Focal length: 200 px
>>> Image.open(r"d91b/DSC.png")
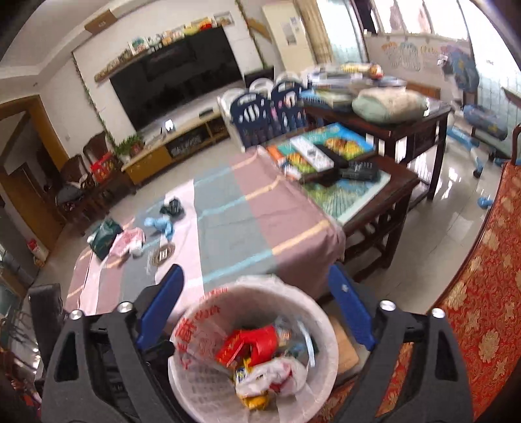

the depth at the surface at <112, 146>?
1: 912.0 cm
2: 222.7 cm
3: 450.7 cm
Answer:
2
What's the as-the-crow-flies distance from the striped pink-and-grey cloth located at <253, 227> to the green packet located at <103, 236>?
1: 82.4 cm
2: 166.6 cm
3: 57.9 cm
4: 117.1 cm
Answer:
3
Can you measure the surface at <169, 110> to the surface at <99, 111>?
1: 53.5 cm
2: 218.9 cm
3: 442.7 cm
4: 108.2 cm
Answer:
4
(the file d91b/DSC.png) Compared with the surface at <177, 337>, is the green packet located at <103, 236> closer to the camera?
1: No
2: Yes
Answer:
1
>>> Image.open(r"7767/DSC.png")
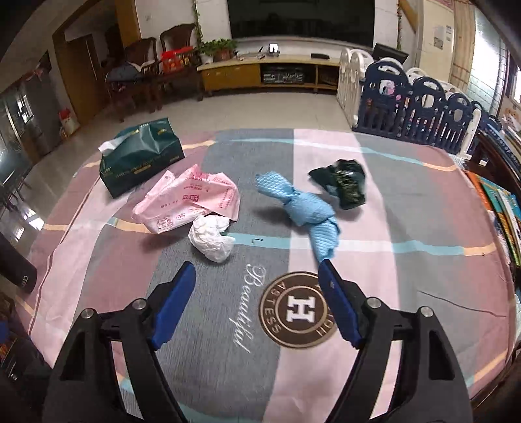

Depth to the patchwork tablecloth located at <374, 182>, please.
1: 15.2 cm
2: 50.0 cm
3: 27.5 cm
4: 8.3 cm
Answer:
3
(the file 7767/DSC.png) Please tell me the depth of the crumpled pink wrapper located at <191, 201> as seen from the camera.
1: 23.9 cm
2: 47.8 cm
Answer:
1
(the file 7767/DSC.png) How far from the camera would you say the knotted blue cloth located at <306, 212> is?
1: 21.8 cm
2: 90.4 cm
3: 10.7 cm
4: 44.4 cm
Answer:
1
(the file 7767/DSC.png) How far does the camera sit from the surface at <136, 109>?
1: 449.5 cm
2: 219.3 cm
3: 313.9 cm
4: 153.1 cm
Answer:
2
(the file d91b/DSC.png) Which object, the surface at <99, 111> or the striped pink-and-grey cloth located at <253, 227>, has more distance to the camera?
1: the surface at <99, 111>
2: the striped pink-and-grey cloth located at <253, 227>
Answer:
1
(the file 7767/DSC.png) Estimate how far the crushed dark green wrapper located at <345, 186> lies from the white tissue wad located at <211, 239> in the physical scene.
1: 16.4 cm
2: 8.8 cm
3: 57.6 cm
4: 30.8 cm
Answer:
1
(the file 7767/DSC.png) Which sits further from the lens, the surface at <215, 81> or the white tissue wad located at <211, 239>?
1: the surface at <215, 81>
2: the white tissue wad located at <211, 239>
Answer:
1
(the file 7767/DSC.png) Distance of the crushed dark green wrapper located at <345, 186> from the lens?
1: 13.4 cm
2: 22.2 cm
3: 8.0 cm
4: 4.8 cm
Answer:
2
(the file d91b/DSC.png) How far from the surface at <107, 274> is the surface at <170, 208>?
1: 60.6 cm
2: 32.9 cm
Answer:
2
